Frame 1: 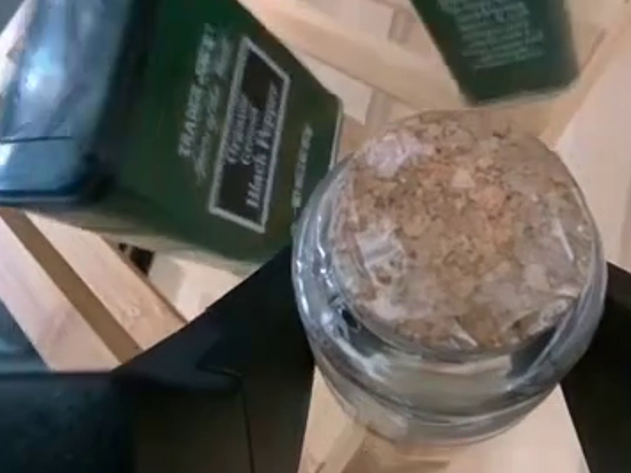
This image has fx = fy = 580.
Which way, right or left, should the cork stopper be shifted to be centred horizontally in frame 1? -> left
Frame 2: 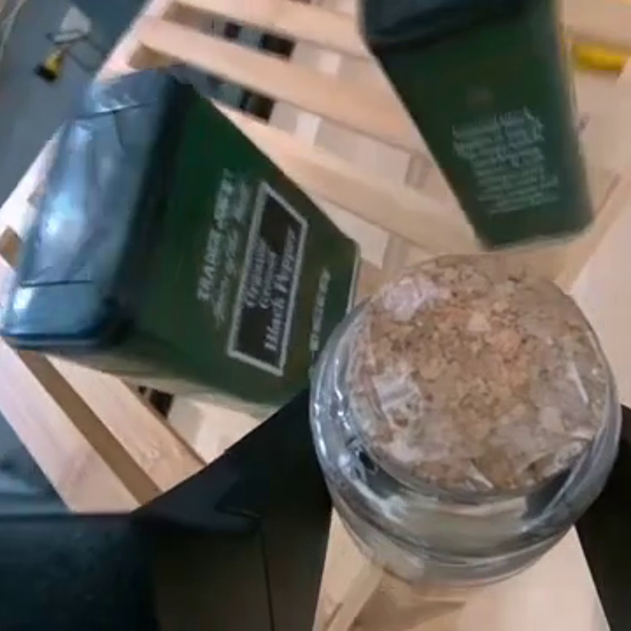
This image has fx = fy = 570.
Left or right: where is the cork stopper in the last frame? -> right
